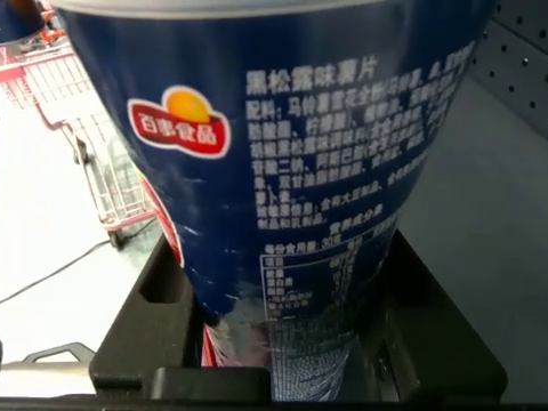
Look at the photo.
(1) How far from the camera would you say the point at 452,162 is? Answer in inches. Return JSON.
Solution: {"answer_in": 12.3}
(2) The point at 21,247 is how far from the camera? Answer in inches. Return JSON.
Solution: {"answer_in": 50.1}
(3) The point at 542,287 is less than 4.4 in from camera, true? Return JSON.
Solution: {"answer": false}
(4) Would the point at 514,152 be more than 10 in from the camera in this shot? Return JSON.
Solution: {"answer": true}
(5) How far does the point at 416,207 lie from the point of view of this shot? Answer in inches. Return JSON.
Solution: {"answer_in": 11.2}
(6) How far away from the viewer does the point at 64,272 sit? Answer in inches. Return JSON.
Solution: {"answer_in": 49.1}
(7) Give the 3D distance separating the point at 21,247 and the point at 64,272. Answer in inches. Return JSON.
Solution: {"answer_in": 7.8}
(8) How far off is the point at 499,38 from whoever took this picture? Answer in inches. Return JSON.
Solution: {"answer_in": 13.5}
